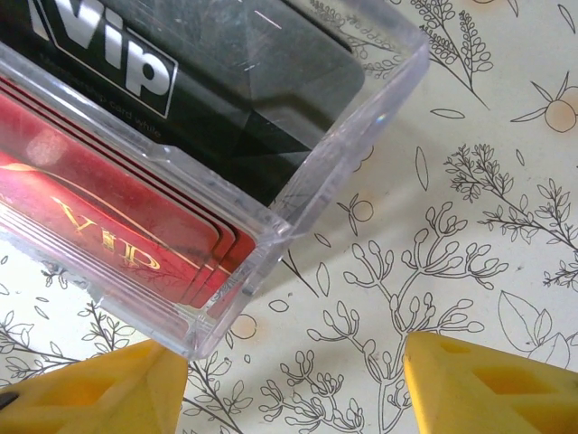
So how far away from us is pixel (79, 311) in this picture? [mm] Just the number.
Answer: 114
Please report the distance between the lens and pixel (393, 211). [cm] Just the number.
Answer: 11.4
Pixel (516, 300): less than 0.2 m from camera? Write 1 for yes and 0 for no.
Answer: 1
